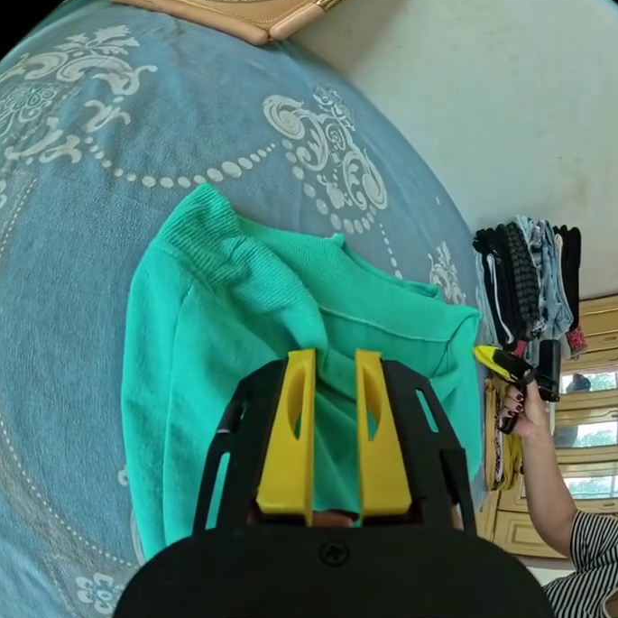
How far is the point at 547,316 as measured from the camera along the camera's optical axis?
69.0 centimetres

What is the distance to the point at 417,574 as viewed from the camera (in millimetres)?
30

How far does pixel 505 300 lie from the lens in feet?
2.719

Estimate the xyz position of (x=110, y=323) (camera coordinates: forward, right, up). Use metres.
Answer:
(0.153, -0.143, -0.003)

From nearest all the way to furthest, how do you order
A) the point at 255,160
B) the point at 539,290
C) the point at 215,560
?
the point at 215,560, the point at 255,160, the point at 539,290

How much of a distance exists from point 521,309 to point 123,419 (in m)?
1.127

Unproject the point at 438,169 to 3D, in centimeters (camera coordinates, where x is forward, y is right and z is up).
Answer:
(79.5, 44.8, 53.6)

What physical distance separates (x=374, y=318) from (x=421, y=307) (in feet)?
0.426

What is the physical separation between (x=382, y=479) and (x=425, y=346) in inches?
15.39

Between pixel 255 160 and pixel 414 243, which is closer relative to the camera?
pixel 255 160

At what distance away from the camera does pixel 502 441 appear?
605mm

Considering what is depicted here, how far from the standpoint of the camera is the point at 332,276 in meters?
0.290

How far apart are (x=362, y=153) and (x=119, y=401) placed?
54.6 cm

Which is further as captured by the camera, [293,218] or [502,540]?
[502,540]

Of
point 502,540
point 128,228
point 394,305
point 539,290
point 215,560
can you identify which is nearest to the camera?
point 215,560

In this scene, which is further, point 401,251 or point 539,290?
point 539,290

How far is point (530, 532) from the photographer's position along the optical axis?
97.8 centimetres

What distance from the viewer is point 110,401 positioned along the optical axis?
13.7 centimetres

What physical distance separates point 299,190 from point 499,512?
264.9 cm

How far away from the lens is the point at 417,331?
39.2 cm

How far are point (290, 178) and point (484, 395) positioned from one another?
0.813 meters

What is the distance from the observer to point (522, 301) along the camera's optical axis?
75.7cm

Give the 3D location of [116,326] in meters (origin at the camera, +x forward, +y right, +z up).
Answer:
(0.155, -0.139, -0.005)
